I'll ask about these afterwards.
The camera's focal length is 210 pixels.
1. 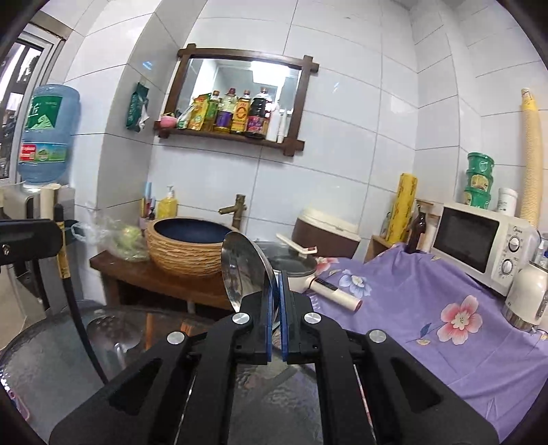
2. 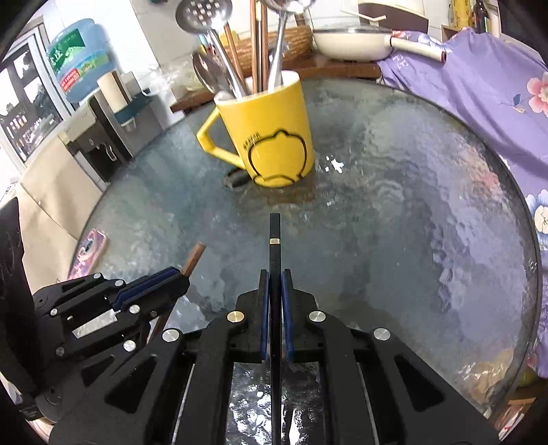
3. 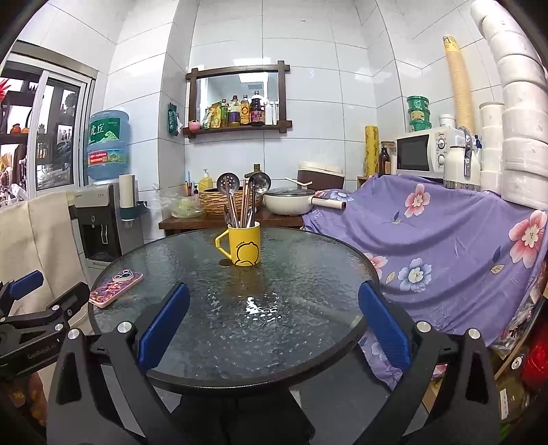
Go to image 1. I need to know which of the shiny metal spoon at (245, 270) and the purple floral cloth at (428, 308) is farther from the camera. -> purple floral cloth
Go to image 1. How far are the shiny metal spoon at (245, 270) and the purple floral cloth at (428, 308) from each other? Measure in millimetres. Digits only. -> 734
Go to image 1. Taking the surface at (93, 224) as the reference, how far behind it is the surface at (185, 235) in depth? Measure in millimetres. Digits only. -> 299
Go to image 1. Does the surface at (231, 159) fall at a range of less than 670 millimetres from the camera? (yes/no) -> no
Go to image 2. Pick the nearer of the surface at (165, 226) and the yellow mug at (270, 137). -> yellow mug at (270, 137)
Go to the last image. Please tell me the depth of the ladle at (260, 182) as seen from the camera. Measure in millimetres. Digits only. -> 613
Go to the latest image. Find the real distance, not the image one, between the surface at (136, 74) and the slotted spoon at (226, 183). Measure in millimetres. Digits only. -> 1158
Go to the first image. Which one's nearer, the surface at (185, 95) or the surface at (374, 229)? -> surface at (185, 95)
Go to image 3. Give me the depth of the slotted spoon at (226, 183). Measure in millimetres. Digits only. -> 589
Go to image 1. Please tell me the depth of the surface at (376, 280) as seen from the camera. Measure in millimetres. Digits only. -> 749
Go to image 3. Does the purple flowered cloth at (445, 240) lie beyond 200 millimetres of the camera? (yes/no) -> yes
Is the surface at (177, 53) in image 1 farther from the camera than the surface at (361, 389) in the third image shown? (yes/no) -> yes
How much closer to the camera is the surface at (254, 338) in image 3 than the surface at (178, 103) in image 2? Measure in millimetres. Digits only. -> 404
